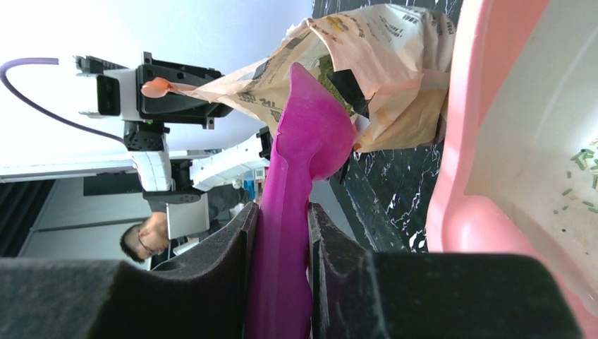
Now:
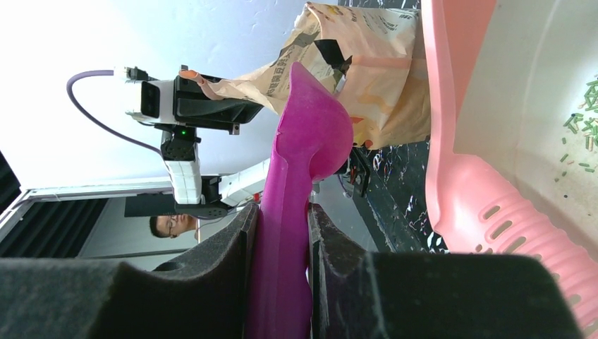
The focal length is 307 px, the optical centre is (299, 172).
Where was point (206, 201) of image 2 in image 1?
[177, 187]
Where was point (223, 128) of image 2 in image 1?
[195, 122]
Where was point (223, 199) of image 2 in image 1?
[195, 185]
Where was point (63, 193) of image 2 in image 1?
[9, 174]
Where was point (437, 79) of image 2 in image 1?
[461, 125]
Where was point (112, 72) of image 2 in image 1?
[57, 61]
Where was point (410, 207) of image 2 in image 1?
[392, 205]
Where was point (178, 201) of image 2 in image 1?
[145, 189]
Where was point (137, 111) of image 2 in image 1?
[94, 111]
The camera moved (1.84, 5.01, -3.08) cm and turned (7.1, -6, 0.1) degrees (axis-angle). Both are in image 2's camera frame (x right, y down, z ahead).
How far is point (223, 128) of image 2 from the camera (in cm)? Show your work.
In image 1: (195, 122)
Lens distortion: small
With the camera's turn undone = (195, 122) rotated by (-7.1, 6, -0.1) degrees = (231, 162)
Shift in y = 162 - 128 = 34 px
Pixels from centre = 162 - 172 = -10 px
Depth = (focal length × move down - pixels from centre × move ahead) / shift = (307 × 5.01 - (-10) × (-3.08)) / 34 = (1538.07 - 30.8) / 34 = 1507.27 / 34 = 44.3 cm
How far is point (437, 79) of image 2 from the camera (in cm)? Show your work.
In image 1: (461, 125)
Lens distortion: small
With the camera's turn undone = (461, 125) rotated by (-7.1, 6, -0.1) degrees = (502, 161)
Shift in y = 161 - 79 = 82 px
Pixels from centre = 161 - 172 = -11 px
Depth = (focal length × move down - pixels from centre × move ahead) / shift = (307 × 5.01 - (-11) × (-3.08)) / 82 = (1538.07 - 33.88) / 82 = 1504.19 / 82 = 18.3 cm
